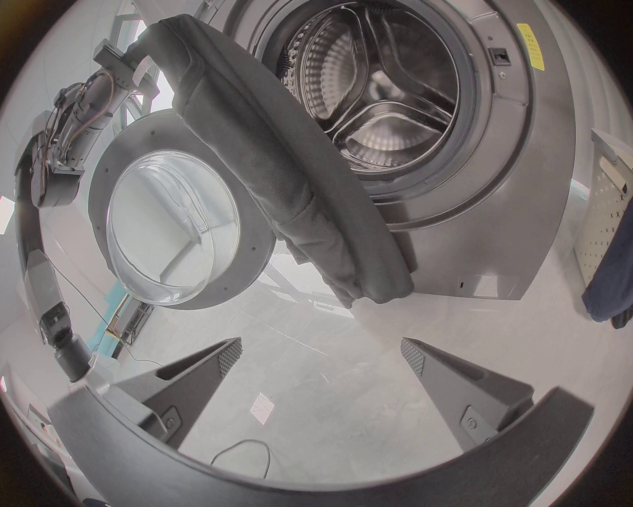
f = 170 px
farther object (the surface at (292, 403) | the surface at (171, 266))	the surface at (292, 403)
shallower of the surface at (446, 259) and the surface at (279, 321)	the surface at (446, 259)
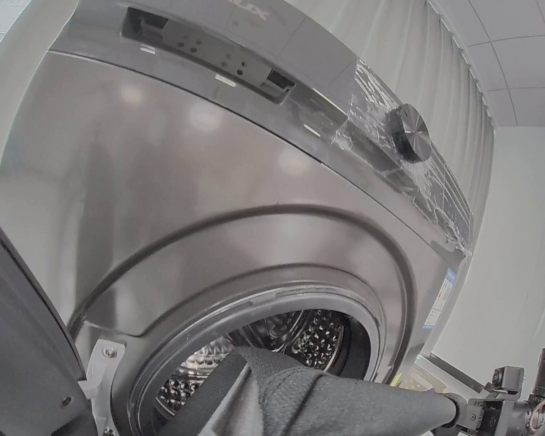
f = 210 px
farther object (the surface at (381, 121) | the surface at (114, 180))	the surface at (381, 121)
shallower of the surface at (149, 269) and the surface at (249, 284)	the surface at (149, 269)
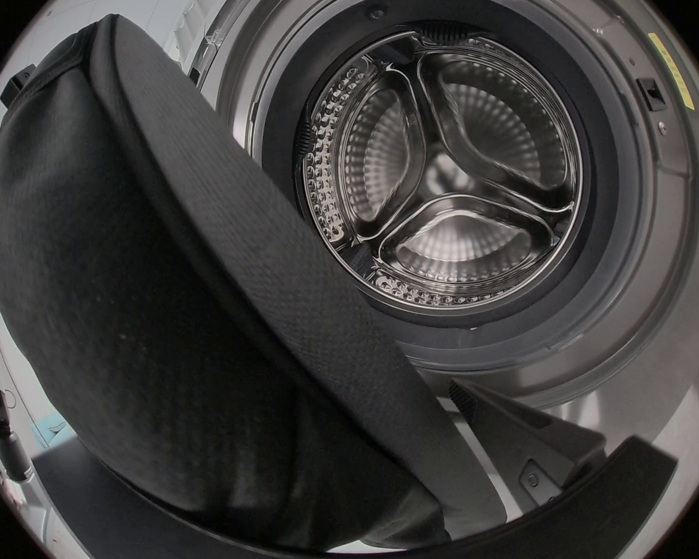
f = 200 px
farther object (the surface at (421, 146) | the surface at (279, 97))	the surface at (421, 146)
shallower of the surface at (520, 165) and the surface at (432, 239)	the surface at (520, 165)
